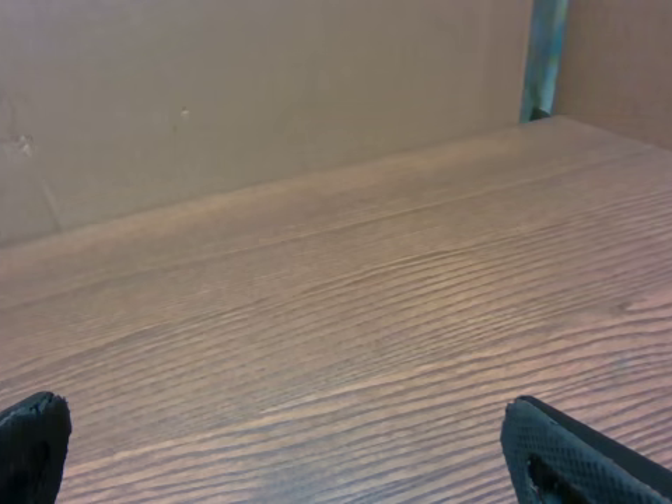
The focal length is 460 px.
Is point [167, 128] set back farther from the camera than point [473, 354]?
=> Yes
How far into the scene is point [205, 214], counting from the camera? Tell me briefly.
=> The photo places point [205, 214] at a depth of 0.552 m.
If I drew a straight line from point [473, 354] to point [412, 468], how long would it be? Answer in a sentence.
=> The vector from point [473, 354] to point [412, 468] has a length of 0.098 m.
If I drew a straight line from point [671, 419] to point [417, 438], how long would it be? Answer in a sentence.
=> Measured in 3D, the distance from point [671, 419] to point [417, 438] is 0.139 m.
